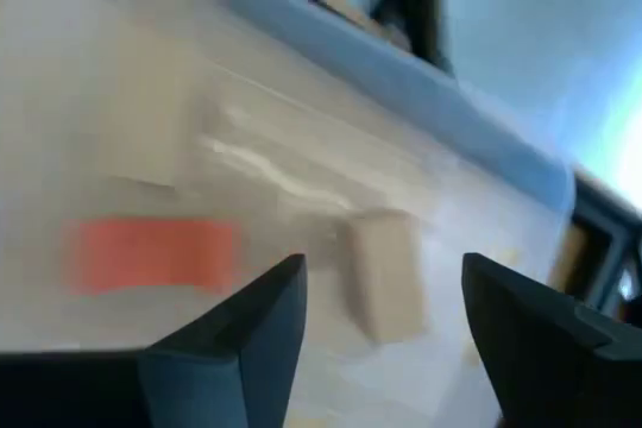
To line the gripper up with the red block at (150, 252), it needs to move 9.7 centimetres left.
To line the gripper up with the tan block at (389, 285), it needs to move 1.1 centimetres right.
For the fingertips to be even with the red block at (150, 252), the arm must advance 5.6 centimetres.
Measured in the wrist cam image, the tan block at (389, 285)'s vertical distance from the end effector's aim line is 4.5 centimetres down.
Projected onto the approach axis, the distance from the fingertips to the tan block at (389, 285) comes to 7.0 centimetres.
